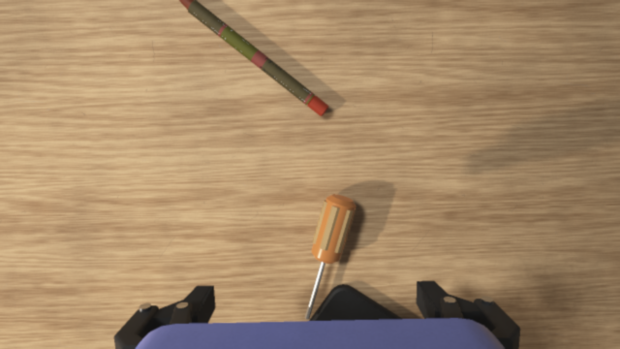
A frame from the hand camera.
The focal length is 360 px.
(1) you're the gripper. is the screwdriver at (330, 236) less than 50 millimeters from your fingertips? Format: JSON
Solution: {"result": false}
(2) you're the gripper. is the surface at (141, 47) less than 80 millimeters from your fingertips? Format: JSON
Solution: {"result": false}
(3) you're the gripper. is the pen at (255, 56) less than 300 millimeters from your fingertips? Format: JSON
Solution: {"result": true}
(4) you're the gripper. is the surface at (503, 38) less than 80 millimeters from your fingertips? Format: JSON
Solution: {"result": false}
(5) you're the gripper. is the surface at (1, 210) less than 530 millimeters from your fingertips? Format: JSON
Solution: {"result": true}
